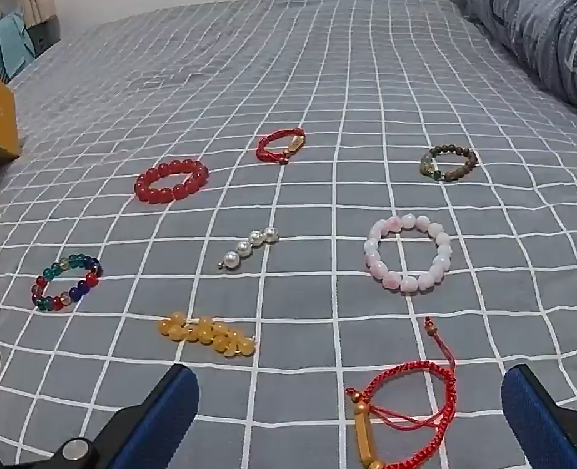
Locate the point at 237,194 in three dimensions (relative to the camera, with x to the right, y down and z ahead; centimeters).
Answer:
(-4.7, -3.6, 34.7)

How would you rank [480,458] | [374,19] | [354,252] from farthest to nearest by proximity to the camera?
[374,19] > [354,252] > [480,458]

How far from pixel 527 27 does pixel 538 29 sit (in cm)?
4.5

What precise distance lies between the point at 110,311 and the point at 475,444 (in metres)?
0.250

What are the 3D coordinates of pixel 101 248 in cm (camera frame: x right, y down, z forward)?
(-16.6, 0.9, 31.1)

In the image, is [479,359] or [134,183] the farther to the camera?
[134,183]

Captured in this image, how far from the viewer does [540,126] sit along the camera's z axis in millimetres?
432

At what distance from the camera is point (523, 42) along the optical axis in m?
0.606

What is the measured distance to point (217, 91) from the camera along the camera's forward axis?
0.606 metres

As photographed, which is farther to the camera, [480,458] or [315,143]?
[315,143]

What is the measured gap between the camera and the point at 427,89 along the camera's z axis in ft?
1.827

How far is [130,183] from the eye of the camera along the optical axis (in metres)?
0.389

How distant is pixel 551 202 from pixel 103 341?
0.389 metres

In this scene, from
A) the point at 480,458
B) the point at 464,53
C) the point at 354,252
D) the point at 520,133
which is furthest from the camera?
the point at 464,53

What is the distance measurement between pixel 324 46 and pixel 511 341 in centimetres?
75.7

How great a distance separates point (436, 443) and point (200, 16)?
1.214 m

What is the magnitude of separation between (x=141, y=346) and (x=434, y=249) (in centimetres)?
22.0

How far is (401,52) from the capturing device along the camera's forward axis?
73.0 centimetres

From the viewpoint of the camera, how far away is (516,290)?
234 millimetres

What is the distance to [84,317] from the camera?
25.5 cm

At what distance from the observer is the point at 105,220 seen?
0.340 m

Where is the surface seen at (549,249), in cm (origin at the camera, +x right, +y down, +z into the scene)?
(20.8, 0.9, 25.7)

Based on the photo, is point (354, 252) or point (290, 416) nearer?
point (290, 416)
